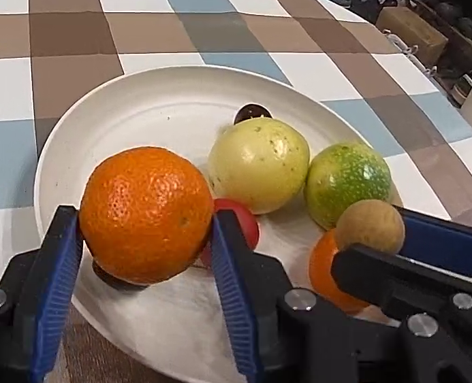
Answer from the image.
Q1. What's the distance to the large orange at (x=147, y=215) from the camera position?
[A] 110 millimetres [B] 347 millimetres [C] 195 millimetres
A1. [A]

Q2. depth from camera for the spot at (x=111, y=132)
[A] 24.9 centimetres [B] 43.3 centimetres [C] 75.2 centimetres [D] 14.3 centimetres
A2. [A]

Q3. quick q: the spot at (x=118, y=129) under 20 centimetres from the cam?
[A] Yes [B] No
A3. [B]

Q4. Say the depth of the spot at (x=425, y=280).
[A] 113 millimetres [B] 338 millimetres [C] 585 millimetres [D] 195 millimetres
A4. [A]

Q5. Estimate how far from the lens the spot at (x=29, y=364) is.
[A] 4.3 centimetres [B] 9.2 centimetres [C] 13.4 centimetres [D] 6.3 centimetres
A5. [D]

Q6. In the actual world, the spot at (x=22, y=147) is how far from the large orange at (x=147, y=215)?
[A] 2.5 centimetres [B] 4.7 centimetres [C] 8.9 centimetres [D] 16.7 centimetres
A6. [D]

